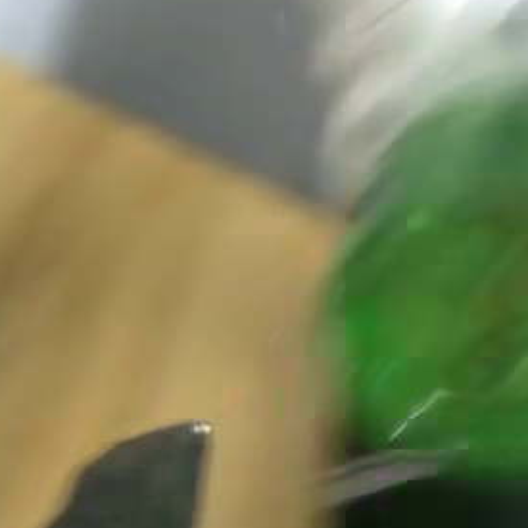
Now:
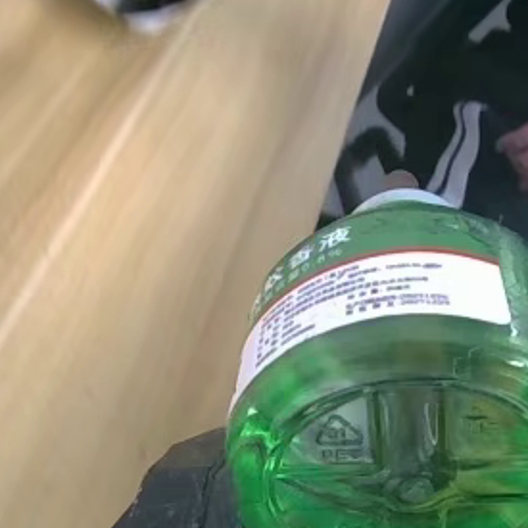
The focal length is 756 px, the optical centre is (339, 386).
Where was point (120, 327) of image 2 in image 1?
out of view
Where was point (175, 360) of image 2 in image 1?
out of view
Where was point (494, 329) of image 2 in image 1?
moved
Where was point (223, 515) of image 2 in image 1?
on the gripper
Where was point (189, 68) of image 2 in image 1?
[193, 379]
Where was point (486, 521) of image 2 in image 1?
moved
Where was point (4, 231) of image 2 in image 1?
out of view
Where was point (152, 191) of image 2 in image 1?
hidden
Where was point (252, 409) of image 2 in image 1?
moved
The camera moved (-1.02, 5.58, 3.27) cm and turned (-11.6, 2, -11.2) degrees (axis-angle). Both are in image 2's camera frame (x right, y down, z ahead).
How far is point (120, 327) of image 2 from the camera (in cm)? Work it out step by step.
Same point in image 1: out of view, so can't triangulate
Depth ≈ 29.9 cm
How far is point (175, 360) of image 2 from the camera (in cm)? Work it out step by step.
Same point in image 1: out of view, so can't triangulate
Depth ≈ 30.7 cm
